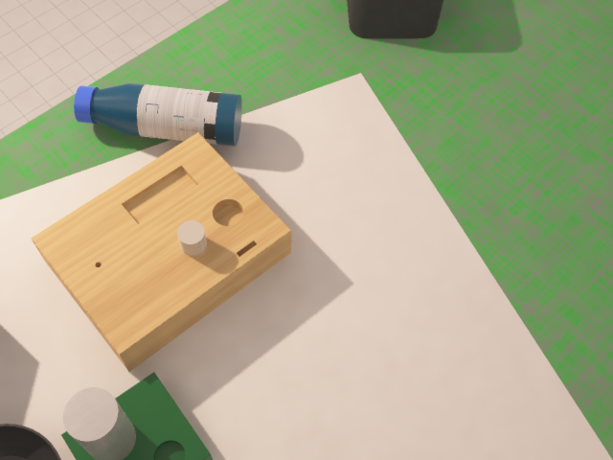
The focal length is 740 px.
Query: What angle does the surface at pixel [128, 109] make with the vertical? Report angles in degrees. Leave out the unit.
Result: 52
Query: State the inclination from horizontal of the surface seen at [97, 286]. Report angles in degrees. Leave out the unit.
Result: 0
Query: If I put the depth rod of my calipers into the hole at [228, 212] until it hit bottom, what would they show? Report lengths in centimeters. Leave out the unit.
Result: 1
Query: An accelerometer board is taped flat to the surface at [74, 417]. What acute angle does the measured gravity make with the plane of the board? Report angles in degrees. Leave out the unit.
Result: 90
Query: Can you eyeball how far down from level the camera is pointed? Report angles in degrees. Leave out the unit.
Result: 61
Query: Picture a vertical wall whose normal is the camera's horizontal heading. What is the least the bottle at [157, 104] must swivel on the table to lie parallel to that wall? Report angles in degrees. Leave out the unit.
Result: 6
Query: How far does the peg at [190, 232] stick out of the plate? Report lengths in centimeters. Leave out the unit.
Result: 2
